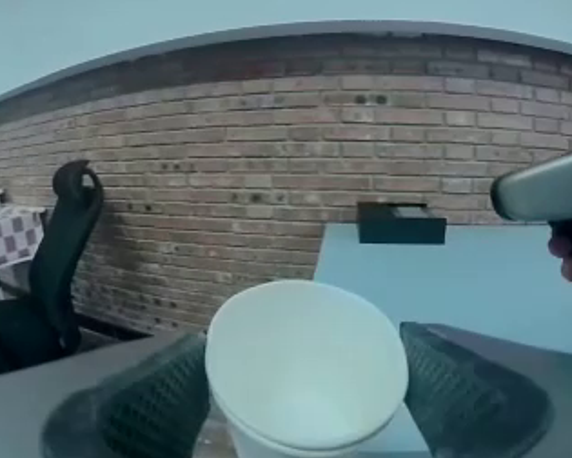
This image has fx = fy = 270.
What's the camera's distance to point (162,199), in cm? 111.6
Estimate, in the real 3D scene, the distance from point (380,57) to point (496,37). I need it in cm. 40.5
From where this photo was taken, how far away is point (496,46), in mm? 673
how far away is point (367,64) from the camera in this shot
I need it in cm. 80.0
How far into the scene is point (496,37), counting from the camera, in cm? 60.7
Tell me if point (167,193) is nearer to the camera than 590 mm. no
